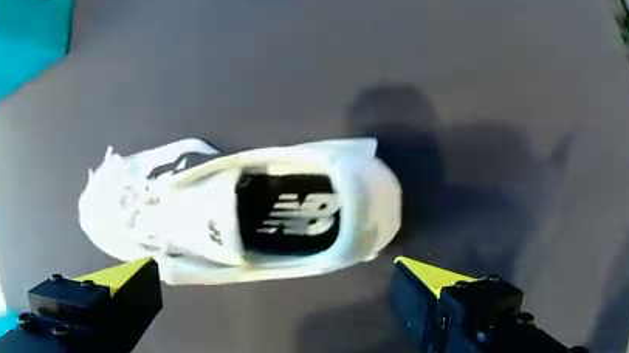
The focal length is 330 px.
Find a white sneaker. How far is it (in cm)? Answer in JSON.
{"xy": [304, 209], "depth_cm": 22.1}
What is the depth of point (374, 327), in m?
0.233
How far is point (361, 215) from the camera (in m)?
0.139
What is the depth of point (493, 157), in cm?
21.7
